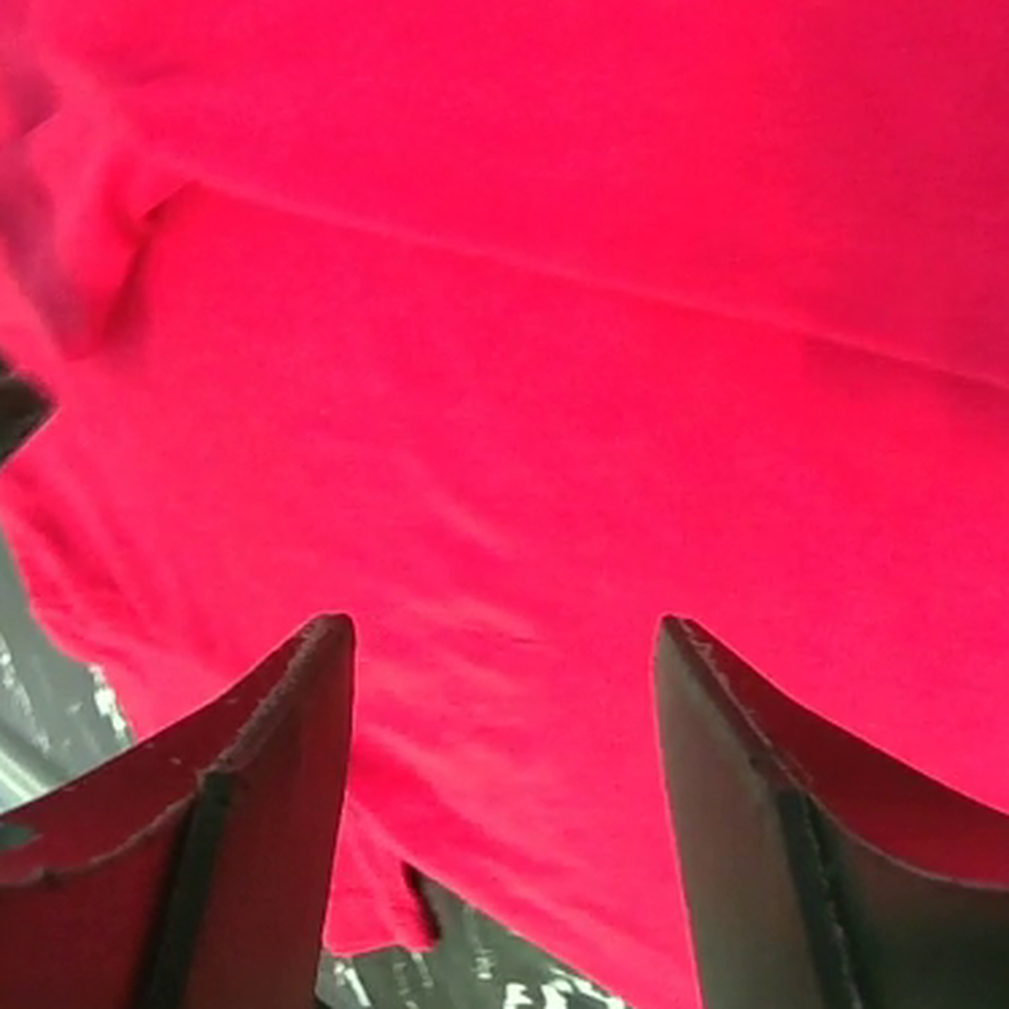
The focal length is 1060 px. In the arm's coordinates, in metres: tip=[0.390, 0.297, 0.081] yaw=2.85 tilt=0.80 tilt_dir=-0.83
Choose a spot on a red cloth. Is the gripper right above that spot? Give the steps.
Red cloth: pixel (531, 248)
Going straight down, the gripper lands at: (748, 472)
Error right in the image ≈ -0.050 m
Error up in the image ≈ 0.034 m
Image right, in the arm's axes = (cos(yaw), sin(yaw)) = (cos(2.85), sin(2.85)) = (-0.958, 0.287)
Image up, in the arm's axes = (-sin(yaw), cos(yaw)) = (-0.287, -0.958)
Move = error right × image right + error up × image up = -0.050 × (-0.958, 0.287) + 0.034 × (-0.287, -0.958) = (0.038, -0.047) m
Target = tip + move = (0.390, 0.297) + (0.038, -0.047) = (0.428, 0.250) m
Distance to move = √(0.038² + (-0.047)²) = 0.060 m
Lined up (within 0.02 m)? 0.060 ≥ 0.02, so no
